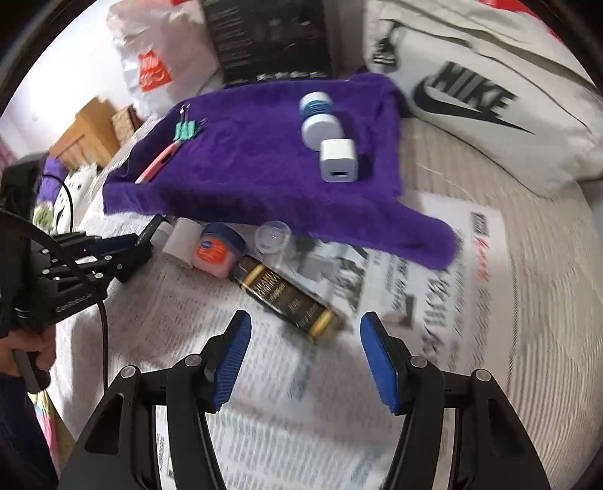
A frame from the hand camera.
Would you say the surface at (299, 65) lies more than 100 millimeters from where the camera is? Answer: yep
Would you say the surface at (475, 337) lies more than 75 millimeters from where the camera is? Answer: yep
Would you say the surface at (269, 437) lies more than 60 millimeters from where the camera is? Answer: yep
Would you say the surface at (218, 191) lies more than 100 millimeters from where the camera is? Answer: yep
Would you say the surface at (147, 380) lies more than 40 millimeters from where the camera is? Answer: yep
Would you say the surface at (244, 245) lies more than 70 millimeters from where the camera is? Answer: yep
